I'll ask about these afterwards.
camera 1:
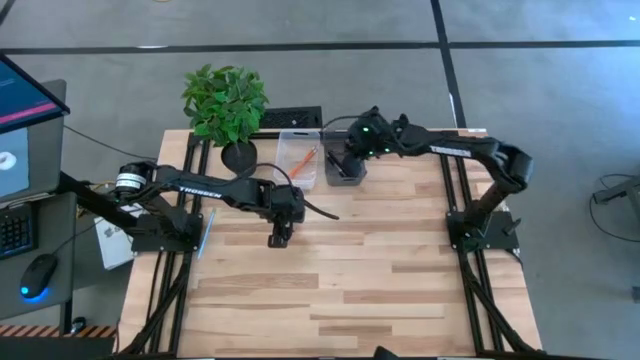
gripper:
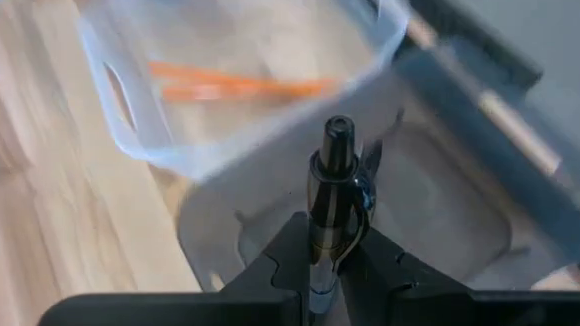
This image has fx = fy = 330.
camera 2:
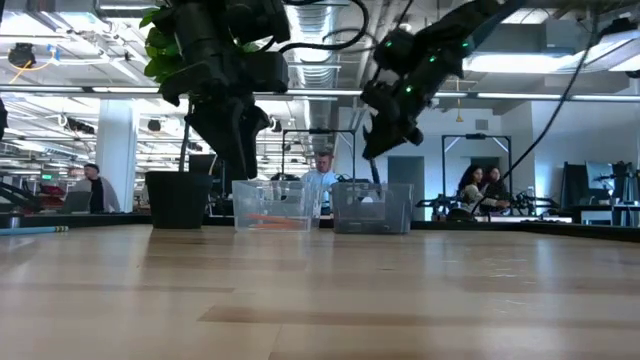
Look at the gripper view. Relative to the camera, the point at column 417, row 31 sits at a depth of 29.9 centimetres.
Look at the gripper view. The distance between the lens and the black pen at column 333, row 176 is 7.5 centimetres.
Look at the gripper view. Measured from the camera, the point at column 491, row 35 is 28.9 centimetres away.
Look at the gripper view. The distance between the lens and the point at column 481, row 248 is 22.4 centimetres.
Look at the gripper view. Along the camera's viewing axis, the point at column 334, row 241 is 8.6 centimetres out.
